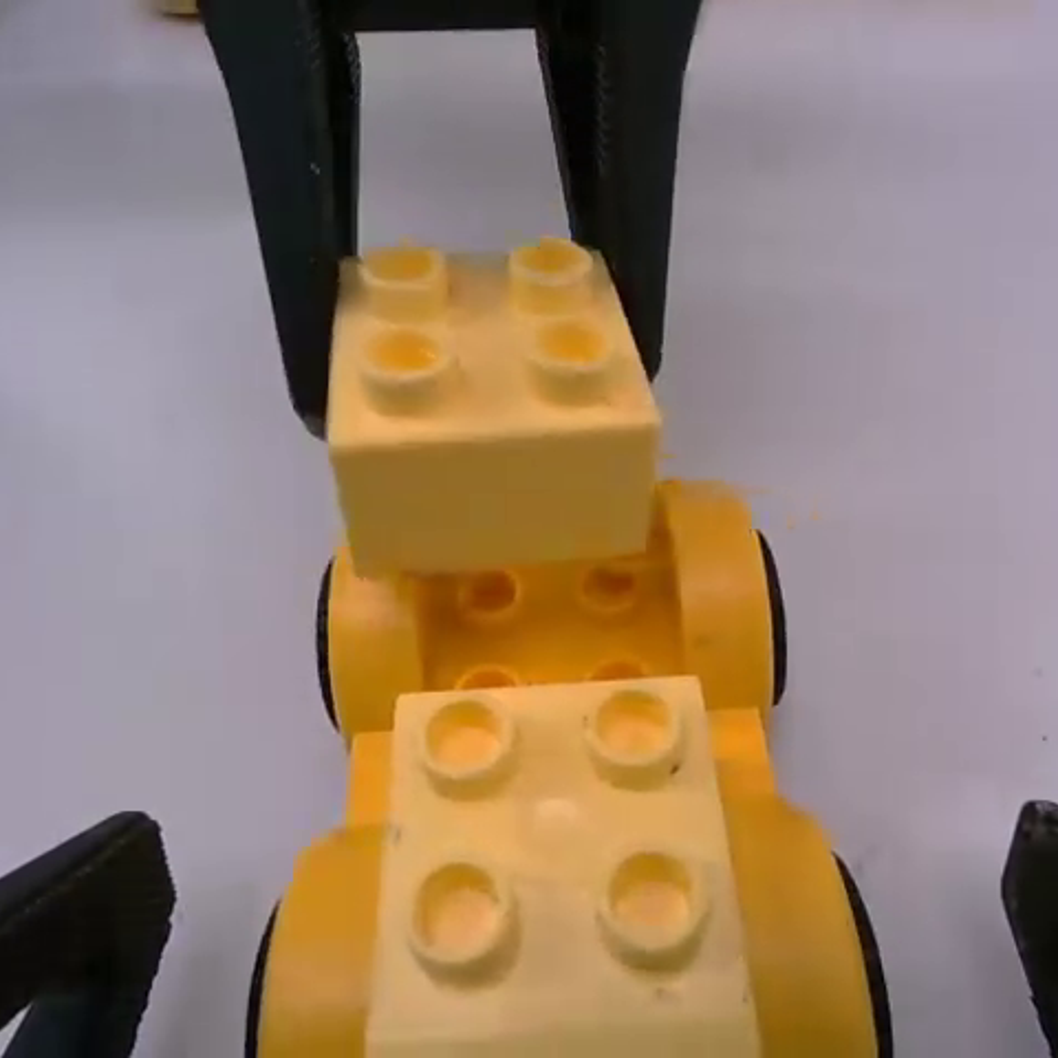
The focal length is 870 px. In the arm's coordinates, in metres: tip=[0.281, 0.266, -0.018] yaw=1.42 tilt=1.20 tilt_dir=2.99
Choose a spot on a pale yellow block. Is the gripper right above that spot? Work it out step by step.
Pale yellow block: at (563, 924)
Going straight down, the gripper lands at: (584, 856)
Error right in the picture ≈ -0.002 m
Error up in the picture ≈ -0.013 m
Picture right, in the arm's axes = (cos(yaw), sin(yaw)) = (cos(1.42), sin(1.42)) = (0.150, 0.989)
Picture up, in the arm's axes = (-sin(yaw), cos(yaw)) = (-0.989, 0.150)
Move = error right * picture right + error up * picture up = -0.002 * (0.150, 0.989) + (-0.013) * (-0.989, 0.150) = (0.013, -0.004) m
Target = tip + move = (0.281, 0.266) + (0.013, -0.004) = (0.294, 0.262) m
Distance to move = sqrt(0.013^2 + (-0.004)^2) = 0.014 m
Lined up (within 0.02 m)? 0.014 < 0.02, so yes
